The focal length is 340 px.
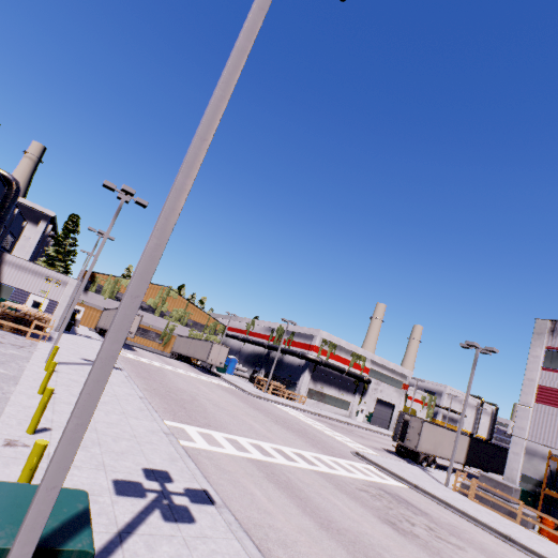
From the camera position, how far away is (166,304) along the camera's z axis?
5584cm

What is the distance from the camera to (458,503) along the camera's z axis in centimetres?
1864

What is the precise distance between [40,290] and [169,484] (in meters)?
28.6

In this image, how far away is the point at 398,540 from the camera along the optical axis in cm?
1094

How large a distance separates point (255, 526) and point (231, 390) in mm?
28482

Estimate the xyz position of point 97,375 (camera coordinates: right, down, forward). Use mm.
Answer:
(-1855, 1000, 3413)

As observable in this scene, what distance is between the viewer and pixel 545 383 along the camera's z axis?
27502 mm

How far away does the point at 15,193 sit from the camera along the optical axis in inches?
1112

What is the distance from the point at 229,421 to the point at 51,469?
1807cm

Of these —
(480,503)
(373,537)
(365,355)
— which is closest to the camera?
(373,537)

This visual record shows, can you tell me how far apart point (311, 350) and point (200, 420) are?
33.9 metres

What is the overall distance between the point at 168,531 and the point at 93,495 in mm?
1750

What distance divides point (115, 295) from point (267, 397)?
2944 centimetres

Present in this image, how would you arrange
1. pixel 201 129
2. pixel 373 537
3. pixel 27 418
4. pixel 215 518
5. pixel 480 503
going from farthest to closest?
pixel 480 503
pixel 373 537
pixel 27 418
pixel 215 518
pixel 201 129

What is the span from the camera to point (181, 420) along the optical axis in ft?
53.1

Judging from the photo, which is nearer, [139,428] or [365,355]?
[139,428]

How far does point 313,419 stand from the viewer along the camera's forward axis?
36.3 m

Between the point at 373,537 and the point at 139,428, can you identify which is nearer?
the point at 373,537

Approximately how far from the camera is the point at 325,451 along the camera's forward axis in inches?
836

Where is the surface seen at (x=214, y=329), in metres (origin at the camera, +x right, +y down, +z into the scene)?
(-11.44, 9.17, 60.04)

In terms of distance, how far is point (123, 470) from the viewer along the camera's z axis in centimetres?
825

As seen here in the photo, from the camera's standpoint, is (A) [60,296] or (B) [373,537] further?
(A) [60,296]

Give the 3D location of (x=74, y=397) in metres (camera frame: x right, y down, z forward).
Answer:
(-7.86, 4.61, 12.73)
